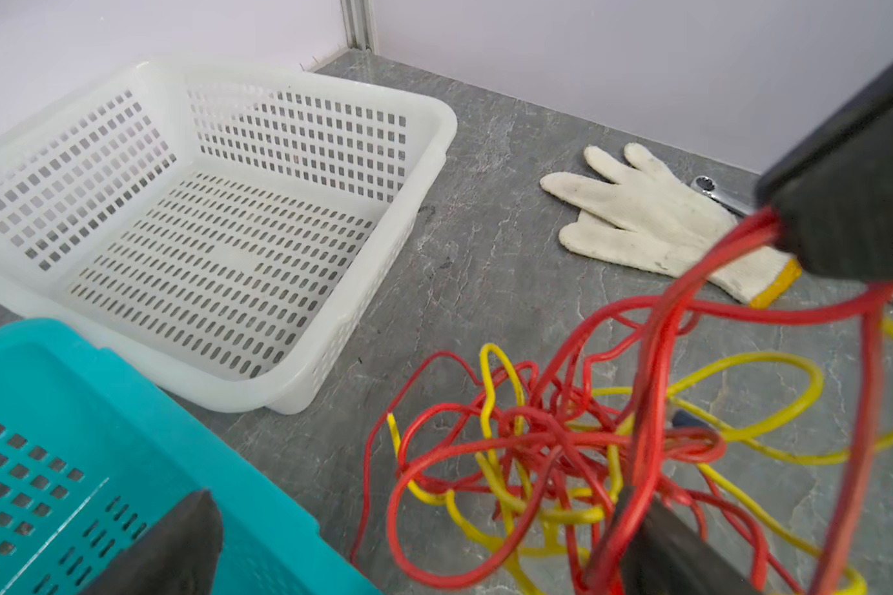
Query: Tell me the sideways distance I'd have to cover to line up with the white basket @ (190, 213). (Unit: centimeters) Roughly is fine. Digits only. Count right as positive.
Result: -21
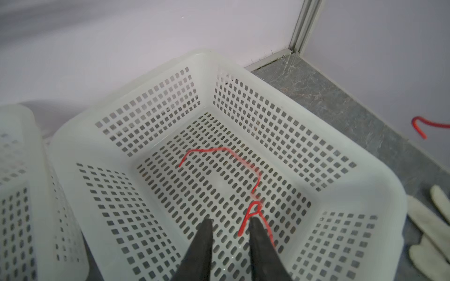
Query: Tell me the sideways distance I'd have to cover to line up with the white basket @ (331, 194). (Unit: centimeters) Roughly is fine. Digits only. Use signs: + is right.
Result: +15
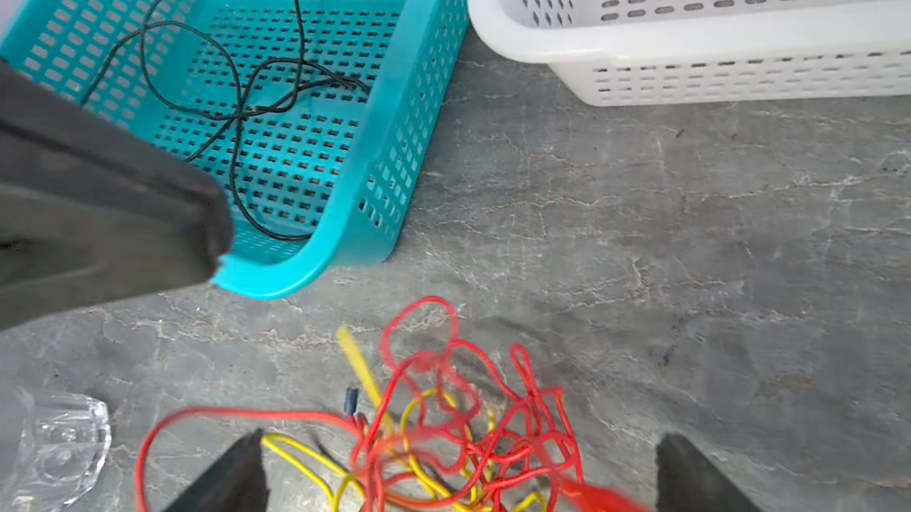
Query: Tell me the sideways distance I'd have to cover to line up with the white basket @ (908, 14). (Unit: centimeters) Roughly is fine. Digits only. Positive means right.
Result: +14
